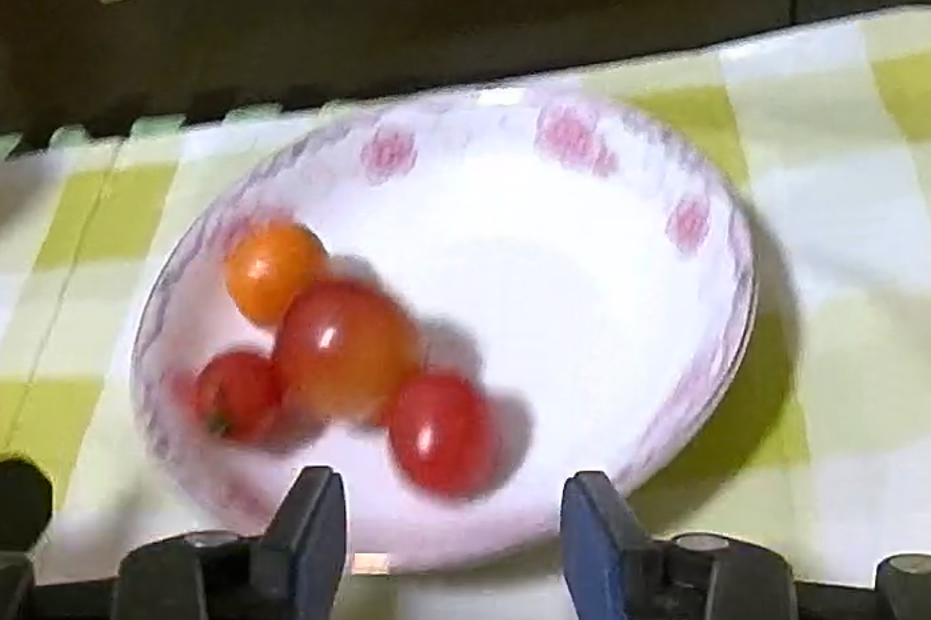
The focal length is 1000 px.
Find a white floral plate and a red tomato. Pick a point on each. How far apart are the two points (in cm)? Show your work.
White floral plate: at (570, 255), depth ~ 31.7 cm
Red tomato: at (443, 442), depth ~ 25.1 cm
Difference in the image plane ~ 6.3 cm
Depth difference = 31.7 - 25.1 = 6.6 cm
Total distance = sqrt(difference in the image plane**2 + depth difference**2) = sqrt(6.3**2 + 6.6**2) = 9.1 cm
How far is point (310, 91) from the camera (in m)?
0.418
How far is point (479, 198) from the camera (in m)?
0.341
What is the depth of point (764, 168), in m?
0.329
